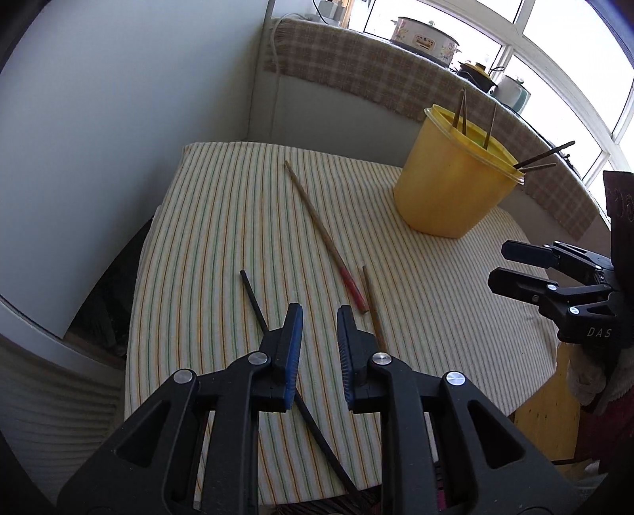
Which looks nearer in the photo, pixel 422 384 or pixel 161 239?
pixel 422 384

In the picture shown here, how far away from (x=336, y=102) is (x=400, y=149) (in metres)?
0.16

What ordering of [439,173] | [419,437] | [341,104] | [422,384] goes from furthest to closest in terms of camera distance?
[341,104]
[439,173]
[422,384]
[419,437]

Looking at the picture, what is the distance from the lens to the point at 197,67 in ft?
0.89

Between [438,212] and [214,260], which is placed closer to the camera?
[214,260]

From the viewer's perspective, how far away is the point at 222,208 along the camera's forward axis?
0.24 m

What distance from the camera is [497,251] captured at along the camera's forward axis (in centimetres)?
32.5

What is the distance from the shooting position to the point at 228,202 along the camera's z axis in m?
0.25

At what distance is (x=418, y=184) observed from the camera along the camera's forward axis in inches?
10.28

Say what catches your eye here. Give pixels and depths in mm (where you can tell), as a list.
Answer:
- striped table (222, 237): 221 mm
- checked cloth (377, 75): 365 mm
- white panel (118, 99)
- slow cooker (424, 35)
- yellow container (452, 190): 231 mm

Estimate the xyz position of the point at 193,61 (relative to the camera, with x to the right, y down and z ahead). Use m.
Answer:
(-0.192, -0.293, 0.255)

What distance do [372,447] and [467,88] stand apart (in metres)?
0.54

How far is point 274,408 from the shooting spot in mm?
65

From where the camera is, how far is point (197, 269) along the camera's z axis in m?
0.20

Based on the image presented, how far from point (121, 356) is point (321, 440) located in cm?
57.4

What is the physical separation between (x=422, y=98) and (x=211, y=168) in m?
0.39

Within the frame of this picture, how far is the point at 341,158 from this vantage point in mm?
352

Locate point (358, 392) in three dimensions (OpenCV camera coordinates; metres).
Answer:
(0.013, 0.044, 0.066)
